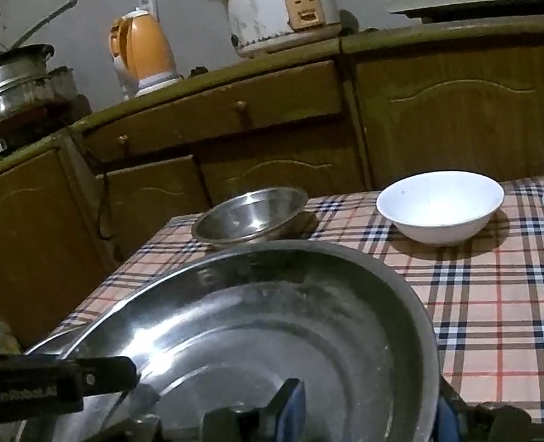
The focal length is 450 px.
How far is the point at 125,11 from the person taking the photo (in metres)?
1.528

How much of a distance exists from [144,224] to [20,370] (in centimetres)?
108.2

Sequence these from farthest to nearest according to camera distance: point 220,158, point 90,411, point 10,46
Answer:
point 10,46, point 220,158, point 90,411

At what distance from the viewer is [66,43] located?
1.712 metres

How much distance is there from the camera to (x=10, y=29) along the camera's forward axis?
71.59 inches

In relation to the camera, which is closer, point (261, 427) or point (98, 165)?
point (261, 427)

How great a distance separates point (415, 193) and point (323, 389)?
447 mm

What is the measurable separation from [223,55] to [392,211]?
109.9 centimetres

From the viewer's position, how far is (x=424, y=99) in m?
0.760

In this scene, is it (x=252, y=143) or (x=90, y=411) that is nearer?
(x=90, y=411)

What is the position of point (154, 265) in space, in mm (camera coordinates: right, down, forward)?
(-189, 66, 699)

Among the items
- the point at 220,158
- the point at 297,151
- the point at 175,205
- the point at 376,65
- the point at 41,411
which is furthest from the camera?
the point at 175,205

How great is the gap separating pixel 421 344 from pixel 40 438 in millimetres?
172

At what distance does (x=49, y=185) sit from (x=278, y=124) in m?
0.704

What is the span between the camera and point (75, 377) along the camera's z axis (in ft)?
0.559

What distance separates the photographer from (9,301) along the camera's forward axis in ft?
3.982

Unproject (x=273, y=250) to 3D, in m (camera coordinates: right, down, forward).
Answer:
(0.001, 0.015, 0.226)

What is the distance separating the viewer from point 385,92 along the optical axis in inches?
31.01

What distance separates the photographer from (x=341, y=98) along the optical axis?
0.822 meters

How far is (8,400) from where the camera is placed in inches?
5.39

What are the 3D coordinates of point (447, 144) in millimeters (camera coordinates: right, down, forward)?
(313, -147, 773)

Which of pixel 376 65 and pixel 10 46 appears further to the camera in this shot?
pixel 10 46

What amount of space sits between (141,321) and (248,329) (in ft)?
0.211
